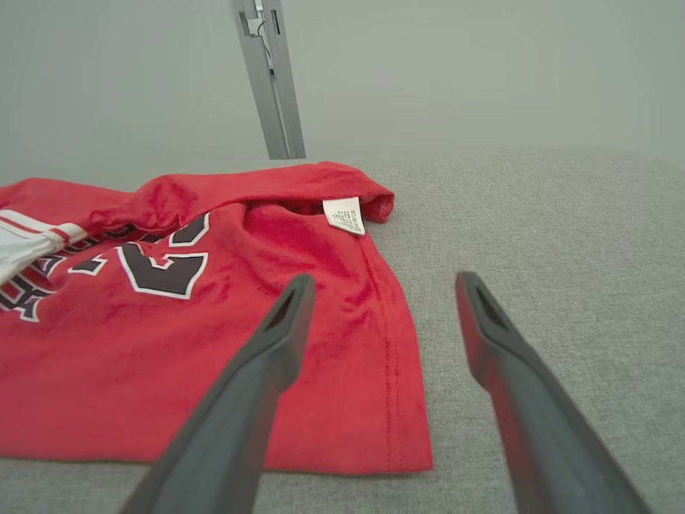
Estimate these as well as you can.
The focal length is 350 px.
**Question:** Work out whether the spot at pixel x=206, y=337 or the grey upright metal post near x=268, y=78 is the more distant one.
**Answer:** grey upright metal post near x=268, y=78

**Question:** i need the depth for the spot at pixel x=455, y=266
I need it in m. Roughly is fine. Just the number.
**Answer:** 0.23

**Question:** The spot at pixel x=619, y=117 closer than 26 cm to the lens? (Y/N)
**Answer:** N

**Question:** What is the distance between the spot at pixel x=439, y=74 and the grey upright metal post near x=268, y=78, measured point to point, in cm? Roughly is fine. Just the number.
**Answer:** 31

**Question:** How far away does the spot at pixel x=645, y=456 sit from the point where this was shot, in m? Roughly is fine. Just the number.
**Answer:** 0.14

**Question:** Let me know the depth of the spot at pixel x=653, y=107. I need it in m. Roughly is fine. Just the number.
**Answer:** 0.61

